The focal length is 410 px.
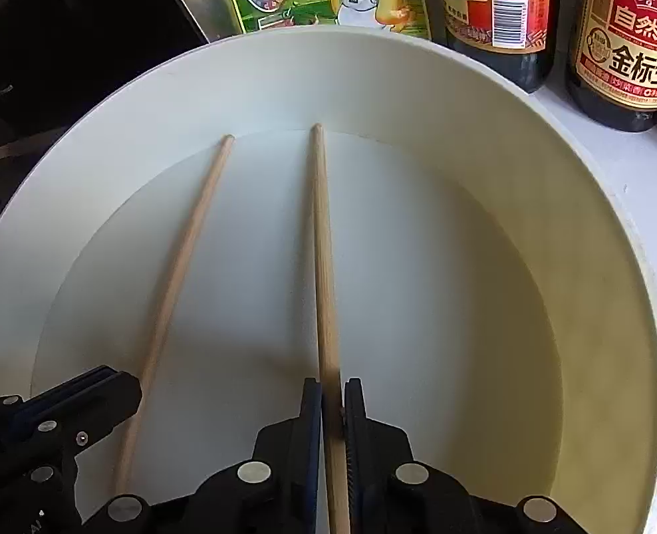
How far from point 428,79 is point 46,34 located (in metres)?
0.279

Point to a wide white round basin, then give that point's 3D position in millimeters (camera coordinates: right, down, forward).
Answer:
[654,326], at (73, 12, 70)

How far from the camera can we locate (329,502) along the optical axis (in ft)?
0.390

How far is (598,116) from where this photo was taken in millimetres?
181

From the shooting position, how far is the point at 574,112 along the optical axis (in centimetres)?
19.3

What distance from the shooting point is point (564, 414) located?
0.378ft

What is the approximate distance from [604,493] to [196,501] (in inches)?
3.76

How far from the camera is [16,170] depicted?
0.357 meters

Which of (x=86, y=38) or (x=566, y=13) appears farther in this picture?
(x=86, y=38)

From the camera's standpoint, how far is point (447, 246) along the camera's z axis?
0.154m

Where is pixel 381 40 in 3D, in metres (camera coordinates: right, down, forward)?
(0.019, -0.084, 0.133)

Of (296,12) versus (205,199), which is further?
(296,12)

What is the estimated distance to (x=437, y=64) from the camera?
123 mm

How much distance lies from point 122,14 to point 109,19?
0.013 meters

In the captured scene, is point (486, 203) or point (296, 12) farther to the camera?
point (296, 12)

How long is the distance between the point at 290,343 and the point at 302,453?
0.245ft

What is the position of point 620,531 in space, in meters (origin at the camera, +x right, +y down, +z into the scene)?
(0.065, 0.057, 0.059)

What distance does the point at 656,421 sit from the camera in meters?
0.062
